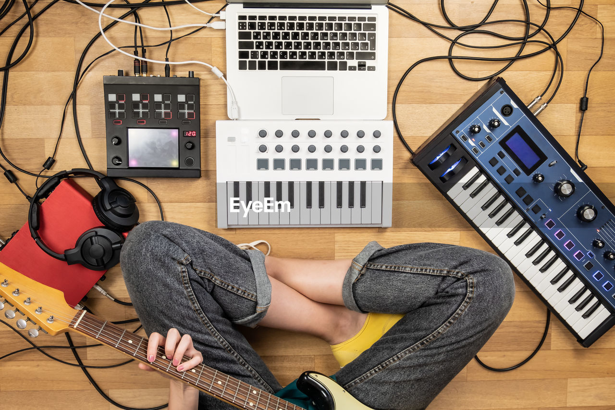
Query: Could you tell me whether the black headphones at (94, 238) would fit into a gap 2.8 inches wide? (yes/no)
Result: no
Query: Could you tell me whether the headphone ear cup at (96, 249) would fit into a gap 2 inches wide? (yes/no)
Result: no
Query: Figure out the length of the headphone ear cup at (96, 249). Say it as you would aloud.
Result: five inches
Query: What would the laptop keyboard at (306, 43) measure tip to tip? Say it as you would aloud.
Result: eleven inches
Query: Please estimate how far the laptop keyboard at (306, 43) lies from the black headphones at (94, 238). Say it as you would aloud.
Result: twenty-two inches
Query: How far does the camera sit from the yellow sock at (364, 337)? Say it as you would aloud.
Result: thirty-five inches
